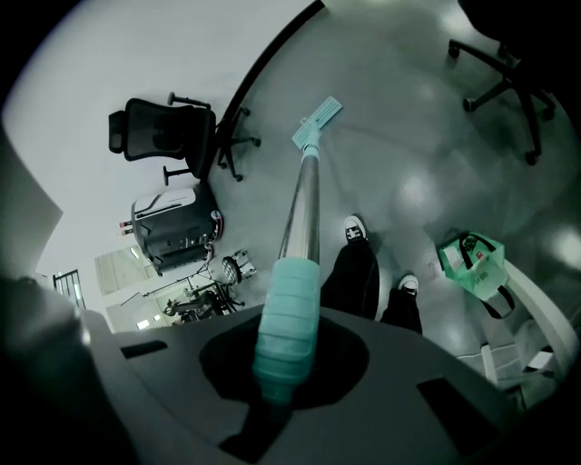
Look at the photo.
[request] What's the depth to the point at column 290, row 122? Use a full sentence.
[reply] Relative to the camera, the point at column 290, row 122 sits at a depth of 790 mm.
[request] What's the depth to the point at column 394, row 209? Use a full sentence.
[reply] Relative to the camera, the point at column 394, row 209 sits at a depth of 571 mm.
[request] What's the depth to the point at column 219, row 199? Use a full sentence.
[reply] Relative to the camera, the point at column 219, row 199 sits at a depth of 1635 mm.
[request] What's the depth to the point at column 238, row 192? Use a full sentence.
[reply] Relative to the camera, the point at column 238, row 192 sits at a depth of 1327 mm.
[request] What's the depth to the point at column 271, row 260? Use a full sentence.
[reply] Relative to the camera, the point at column 271, row 260 sits at a depth of 1247 mm.
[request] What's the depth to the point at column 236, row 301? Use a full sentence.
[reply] Relative to the camera, the point at column 236, row 301 sits at a depth of 2171 mm.
